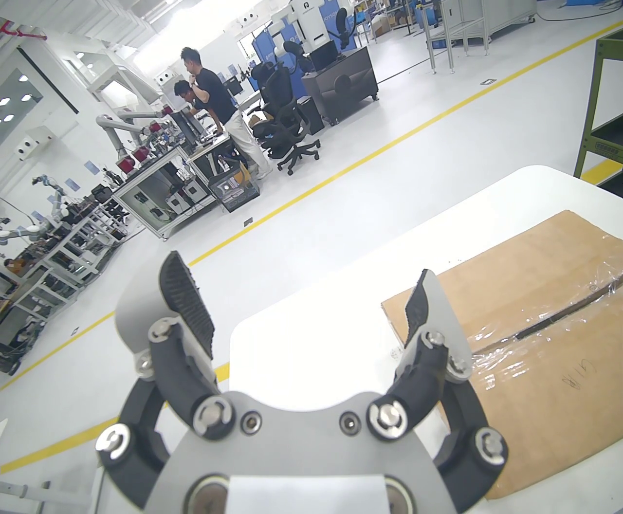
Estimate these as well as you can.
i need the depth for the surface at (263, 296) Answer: Roughly 165.7 cm
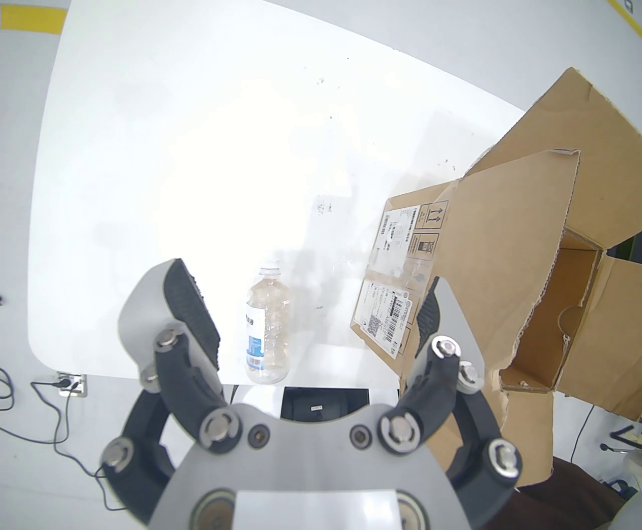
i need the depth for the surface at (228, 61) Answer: Roughly 33.0 cm
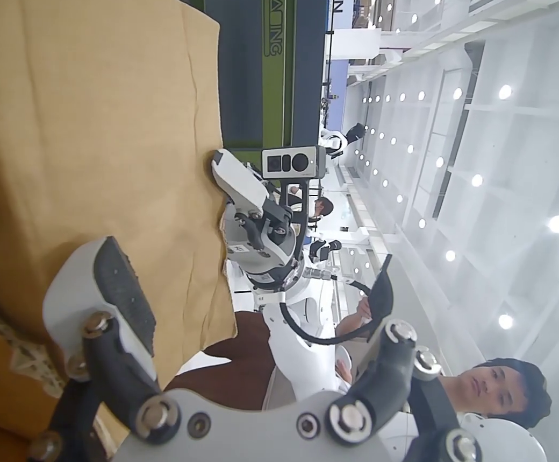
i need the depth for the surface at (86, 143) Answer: Roughly 9.4 cm
